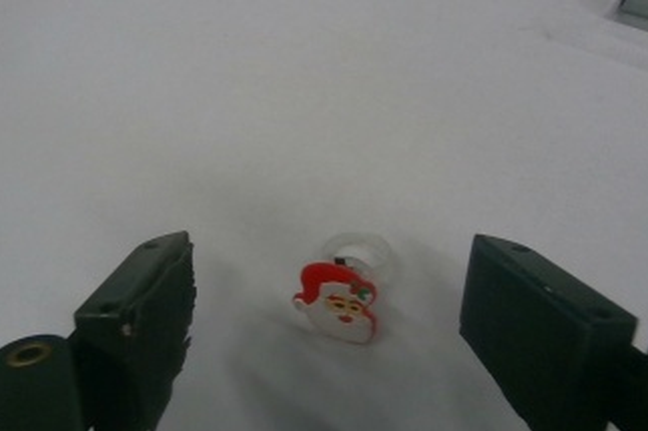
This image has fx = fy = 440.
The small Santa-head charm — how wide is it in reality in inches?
Around 0.7 inches across.
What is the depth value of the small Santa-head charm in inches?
I'd estimate 4.4 inches.
